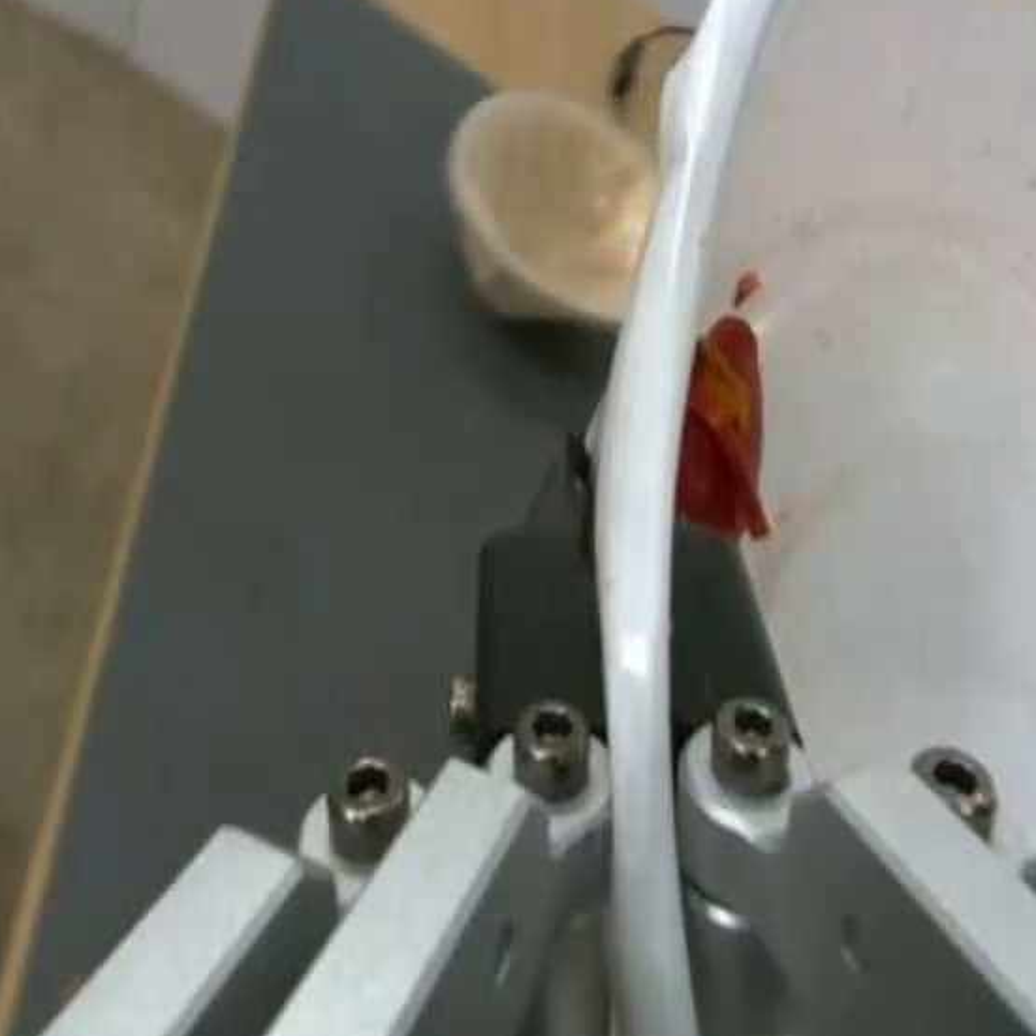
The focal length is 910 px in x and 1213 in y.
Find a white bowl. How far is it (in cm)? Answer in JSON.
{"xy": [549, 185], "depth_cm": 69.4}
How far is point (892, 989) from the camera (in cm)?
7.4
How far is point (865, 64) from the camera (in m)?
0.165
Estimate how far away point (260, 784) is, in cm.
45.5
